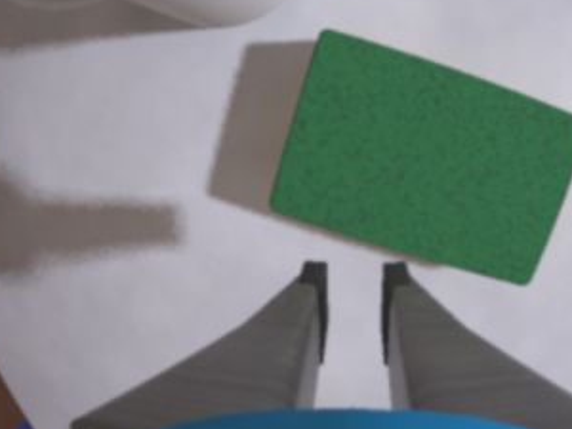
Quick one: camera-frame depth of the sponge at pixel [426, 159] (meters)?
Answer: 0.152 m
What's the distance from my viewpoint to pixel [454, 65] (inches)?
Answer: 6.6 in
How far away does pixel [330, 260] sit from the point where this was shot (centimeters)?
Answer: 20.4 cm
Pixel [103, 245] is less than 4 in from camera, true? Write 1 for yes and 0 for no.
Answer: 0
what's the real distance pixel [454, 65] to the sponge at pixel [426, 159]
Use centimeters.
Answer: 5.2 cm
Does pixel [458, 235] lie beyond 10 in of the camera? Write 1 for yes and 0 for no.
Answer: 0
